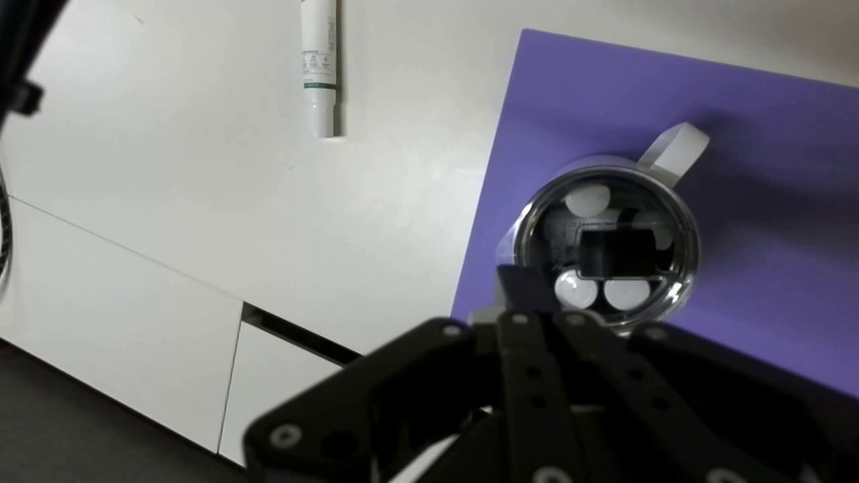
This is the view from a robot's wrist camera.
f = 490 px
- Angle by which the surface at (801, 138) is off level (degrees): 1
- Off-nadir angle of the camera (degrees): 23
